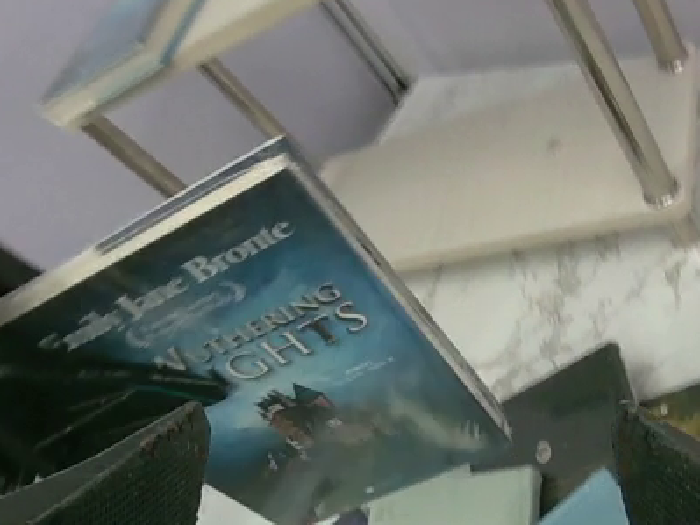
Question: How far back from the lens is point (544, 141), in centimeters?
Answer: 67 cm

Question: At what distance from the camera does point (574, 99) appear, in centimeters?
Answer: 68 cm

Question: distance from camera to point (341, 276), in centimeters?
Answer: 27 cm

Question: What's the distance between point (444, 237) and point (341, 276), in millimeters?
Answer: 422 mm

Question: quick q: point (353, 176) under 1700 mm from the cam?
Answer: Yes

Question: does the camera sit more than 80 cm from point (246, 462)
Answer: No

